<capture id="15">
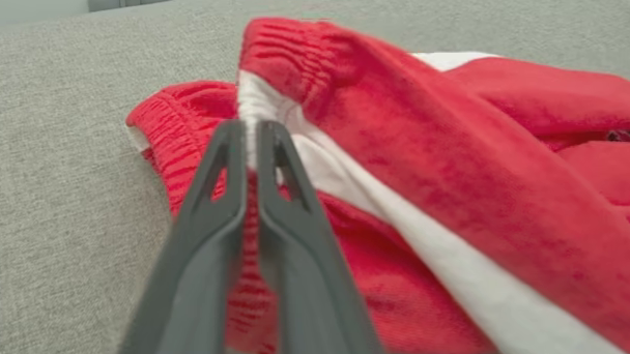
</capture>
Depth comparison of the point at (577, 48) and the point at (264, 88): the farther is the point at (577, 48).
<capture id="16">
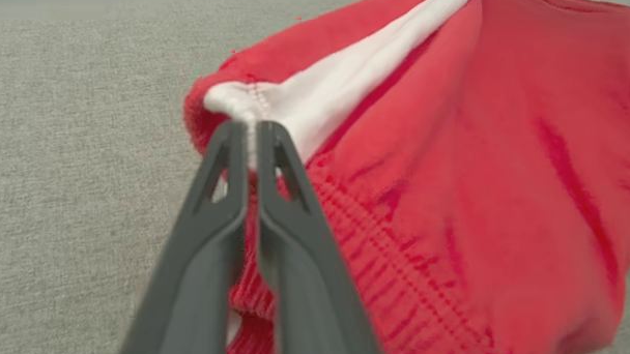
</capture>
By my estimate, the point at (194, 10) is 32.8cm from the camera.
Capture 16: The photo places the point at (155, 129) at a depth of 23.2cm.
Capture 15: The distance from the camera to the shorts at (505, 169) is 12.5cm.
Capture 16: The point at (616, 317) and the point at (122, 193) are 18.8cm apart.
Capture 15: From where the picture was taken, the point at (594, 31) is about 38.1cm away.
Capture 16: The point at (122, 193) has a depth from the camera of 20.4cm.
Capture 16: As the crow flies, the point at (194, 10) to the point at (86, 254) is 20.5cm.
